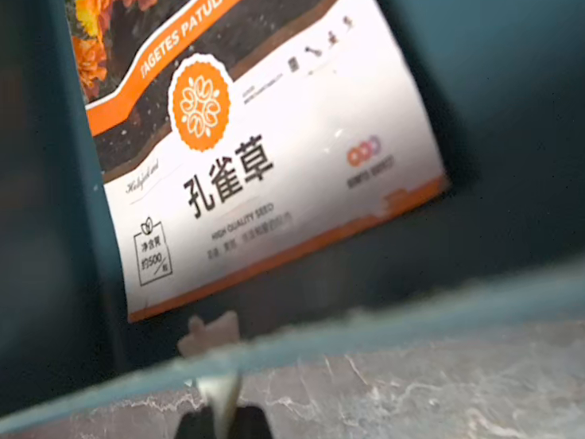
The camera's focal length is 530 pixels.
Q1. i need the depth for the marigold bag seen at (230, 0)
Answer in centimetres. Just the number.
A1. 13

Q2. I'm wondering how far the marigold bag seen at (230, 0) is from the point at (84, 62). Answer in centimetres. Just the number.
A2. 7

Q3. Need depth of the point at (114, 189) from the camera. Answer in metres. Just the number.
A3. 0.16

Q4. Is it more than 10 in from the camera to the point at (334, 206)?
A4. no

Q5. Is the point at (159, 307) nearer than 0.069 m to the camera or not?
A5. no

